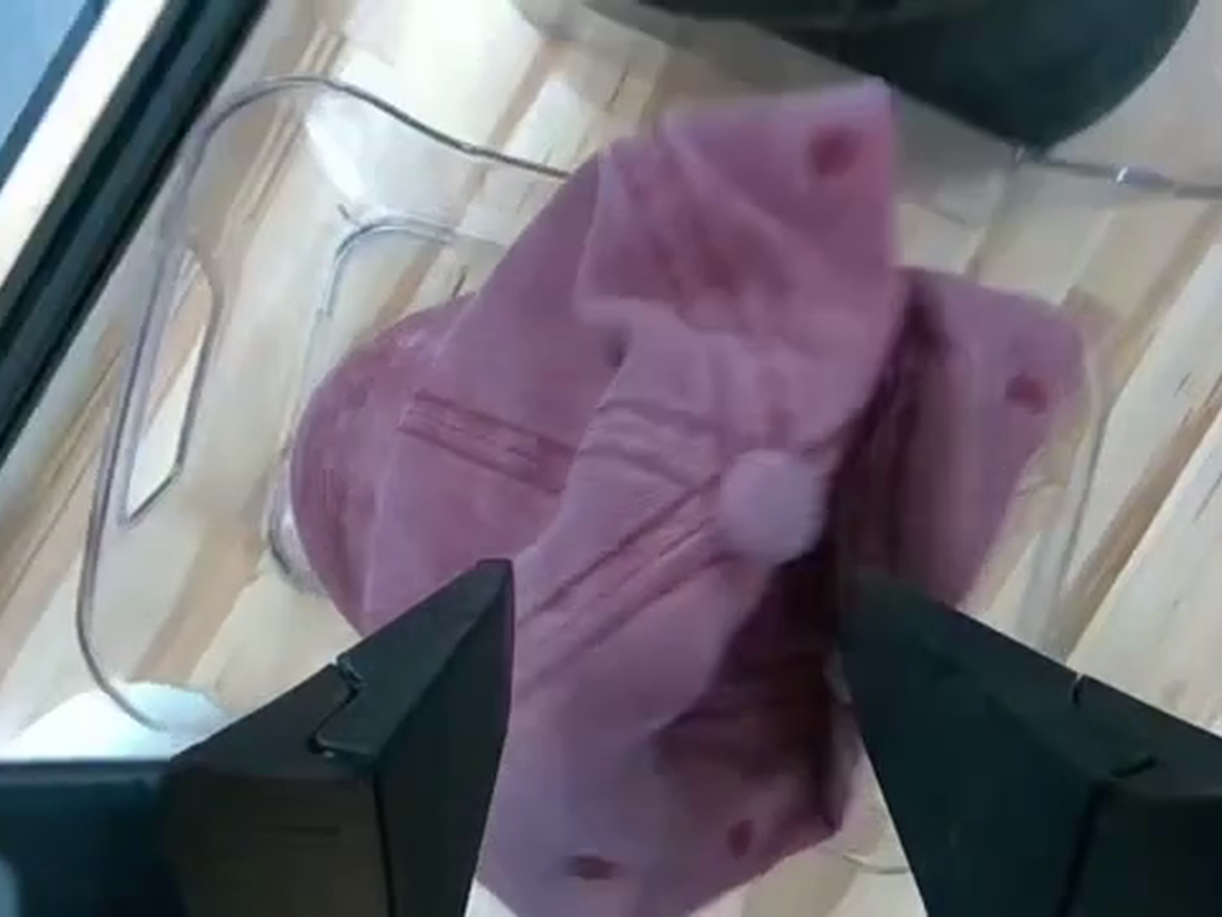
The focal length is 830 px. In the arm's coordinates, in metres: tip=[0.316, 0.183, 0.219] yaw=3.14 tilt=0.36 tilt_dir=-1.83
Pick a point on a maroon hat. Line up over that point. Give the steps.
Maroon hat: pixel (696, 513)
Spot straight below the gripper: (670, 582)
Offset right in the image ≈ 0.005 m
Offset up in the image ≈ 0.011 m
Image right, in the arm's axes = (cos(yaw), sin(yaw)) = (cos(3.14), sin(3.14)) = (-1.000, 0.002)
Image up, in the arm's axes = (-sin(yaw), cos(yaw)) = (-0.002, -1.000)
Move = offset right × image right + offset up × image up = 0.005 × (-1.000, 0.002) + 0.011 × (-0.002, -1.000) = (-0.005, -0.011) m
Target = tip + move = (0.316, 0.183) + (-0.005, -0.011) = (0.311, 0.172) m
Distance to move = √((-0.005)² + (-0.011)²) = 0.012 m
Already lined up (within 0.02 m)? 0.012 < 0.02, so yes
